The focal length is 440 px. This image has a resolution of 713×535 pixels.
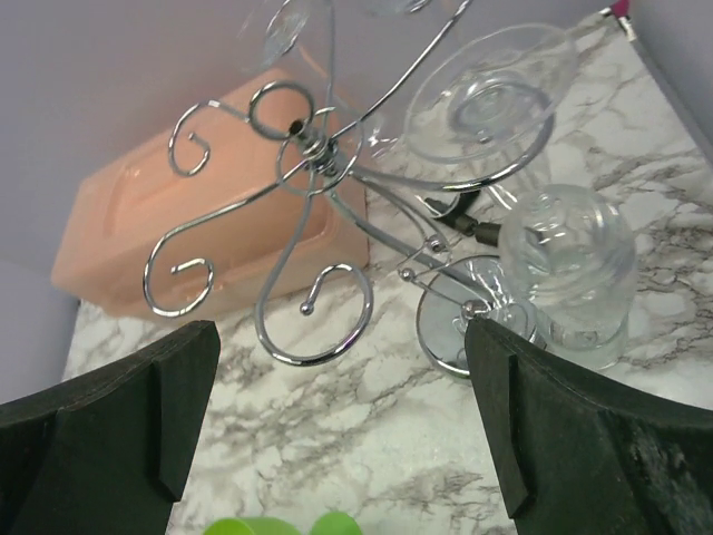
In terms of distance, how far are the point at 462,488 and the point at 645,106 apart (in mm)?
465

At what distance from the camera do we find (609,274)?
228mm

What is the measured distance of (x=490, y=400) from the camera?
12.4 cm

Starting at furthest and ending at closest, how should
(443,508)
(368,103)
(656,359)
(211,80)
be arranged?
(368,103), (211,80), (443,508), (656,359)

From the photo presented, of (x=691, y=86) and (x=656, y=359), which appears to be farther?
(x=691, y=86)

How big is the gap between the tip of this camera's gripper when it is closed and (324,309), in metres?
0.464

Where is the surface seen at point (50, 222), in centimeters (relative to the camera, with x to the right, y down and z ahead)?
(-59.2, -9.1, 82.9)

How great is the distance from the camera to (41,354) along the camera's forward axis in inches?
36.14

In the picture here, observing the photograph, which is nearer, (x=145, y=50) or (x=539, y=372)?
(x=539, y=372)

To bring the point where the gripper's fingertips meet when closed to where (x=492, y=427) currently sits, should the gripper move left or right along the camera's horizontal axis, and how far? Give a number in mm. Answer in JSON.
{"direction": "right", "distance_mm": 44}

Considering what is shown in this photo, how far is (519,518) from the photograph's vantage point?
4.07 inches

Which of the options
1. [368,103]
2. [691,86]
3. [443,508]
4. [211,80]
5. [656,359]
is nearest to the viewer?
[656,359]

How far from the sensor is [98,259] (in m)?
0.560

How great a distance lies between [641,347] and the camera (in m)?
0.404

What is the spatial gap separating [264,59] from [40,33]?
26.4 centimetres

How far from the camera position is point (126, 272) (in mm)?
572

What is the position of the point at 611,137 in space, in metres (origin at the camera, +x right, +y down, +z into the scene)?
(0.289, -0.152, 0.498)

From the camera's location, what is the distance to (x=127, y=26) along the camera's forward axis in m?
0.525

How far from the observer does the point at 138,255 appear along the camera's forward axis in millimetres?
539

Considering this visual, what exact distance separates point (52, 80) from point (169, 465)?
0.661 meters

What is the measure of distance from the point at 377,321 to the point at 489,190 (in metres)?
0.218

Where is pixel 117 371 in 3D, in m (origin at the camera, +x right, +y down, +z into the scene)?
(-0.053, 0.022, 0.096)

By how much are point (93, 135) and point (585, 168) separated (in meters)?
0.691

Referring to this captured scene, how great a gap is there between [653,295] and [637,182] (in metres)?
0.129

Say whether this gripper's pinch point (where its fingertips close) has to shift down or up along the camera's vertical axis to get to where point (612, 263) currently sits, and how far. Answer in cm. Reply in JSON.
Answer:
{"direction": "up", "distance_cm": 2.3}

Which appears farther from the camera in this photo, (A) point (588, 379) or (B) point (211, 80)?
(B) point (211, 80)

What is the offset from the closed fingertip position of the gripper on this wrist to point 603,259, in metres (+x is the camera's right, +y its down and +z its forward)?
(0.132, -0.025, 0.076)
